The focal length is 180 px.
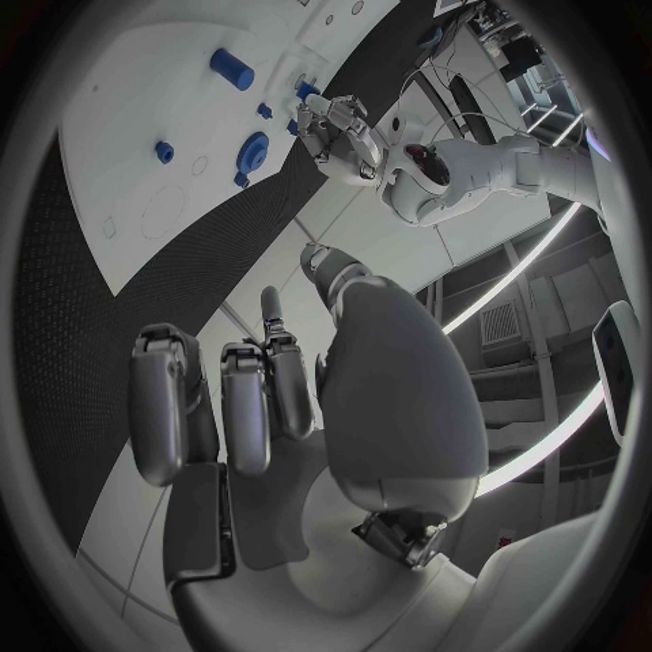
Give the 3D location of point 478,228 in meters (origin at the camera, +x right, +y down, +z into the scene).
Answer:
(1.310, -0.653, 1.109)

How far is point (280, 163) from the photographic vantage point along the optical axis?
0.36 m

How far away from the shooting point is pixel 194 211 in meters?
0.21

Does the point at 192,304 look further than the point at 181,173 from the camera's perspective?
Yes

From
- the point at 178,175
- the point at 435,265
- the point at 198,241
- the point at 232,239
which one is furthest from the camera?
the point at 435,265

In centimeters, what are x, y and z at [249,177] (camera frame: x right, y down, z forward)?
(-13.8, -22.8, 28.9)

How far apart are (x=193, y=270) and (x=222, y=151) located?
251 millimetres

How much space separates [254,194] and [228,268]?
0.30m

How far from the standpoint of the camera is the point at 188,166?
0.15 meters

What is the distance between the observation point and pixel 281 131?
10.13 inches

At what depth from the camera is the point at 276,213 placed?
70.8 centimetres

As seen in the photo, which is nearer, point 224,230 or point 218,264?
point 224,230

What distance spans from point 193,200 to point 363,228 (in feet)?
4.69

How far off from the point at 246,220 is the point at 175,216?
304 millimetres

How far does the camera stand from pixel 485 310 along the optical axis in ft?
6.10

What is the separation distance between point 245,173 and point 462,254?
1.70m

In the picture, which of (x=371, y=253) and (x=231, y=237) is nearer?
(x=231, y=237)

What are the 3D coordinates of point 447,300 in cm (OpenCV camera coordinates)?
(211.7, -34.5, 264.5)

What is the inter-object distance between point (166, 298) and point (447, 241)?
1.74 metres

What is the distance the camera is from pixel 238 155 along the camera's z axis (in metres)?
0.21

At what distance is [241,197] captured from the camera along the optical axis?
1.098 feet

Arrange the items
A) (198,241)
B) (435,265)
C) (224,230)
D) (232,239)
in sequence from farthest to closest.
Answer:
(435,265) → (232,239) → (224,230) → (198,241)

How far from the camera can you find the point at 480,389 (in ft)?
5.55
